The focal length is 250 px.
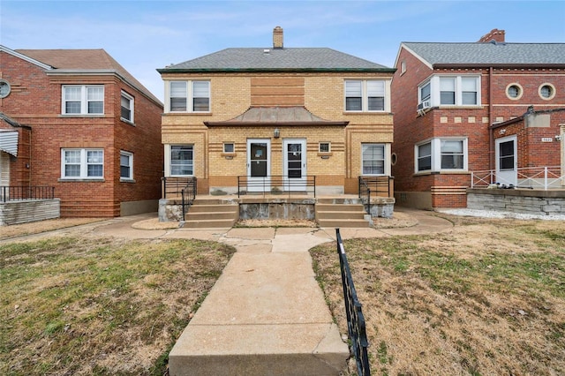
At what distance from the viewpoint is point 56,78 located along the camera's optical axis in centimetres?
1255

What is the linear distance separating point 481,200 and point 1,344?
16521 mm

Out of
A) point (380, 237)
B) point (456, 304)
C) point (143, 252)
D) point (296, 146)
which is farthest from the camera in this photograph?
point (296, 146)

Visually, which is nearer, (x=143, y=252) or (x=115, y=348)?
(x=115, y=348)

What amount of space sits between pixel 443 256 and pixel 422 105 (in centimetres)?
1234

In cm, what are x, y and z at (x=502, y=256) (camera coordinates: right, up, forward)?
(454, -141, 515)

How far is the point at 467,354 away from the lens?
2498mm

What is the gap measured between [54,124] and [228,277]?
1430 cm

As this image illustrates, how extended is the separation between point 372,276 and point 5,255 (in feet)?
26.2

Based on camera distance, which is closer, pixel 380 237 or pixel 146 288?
pixel 146 288

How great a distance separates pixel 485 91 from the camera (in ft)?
44.9

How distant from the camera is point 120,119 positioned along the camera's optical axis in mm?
13188

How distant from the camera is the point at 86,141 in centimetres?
1270

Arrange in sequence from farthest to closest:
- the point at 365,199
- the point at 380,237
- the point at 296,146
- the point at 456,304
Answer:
the point at 296,146, the point at 365,199, the point at 380,237, the point at 456,304

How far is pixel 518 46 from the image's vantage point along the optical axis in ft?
54.3

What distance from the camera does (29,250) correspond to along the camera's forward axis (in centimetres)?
612

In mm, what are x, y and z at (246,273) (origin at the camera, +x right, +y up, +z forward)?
(-630, -1501, 4402)

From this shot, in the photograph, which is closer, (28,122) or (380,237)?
(380,237)

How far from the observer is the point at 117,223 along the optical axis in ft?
34.5

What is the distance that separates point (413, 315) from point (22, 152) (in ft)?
56.2

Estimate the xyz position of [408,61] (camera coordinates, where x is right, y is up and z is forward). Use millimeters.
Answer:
(8176, 8233, 16234)

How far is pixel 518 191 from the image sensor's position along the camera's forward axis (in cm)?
1059

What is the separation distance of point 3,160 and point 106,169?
4.54 meters
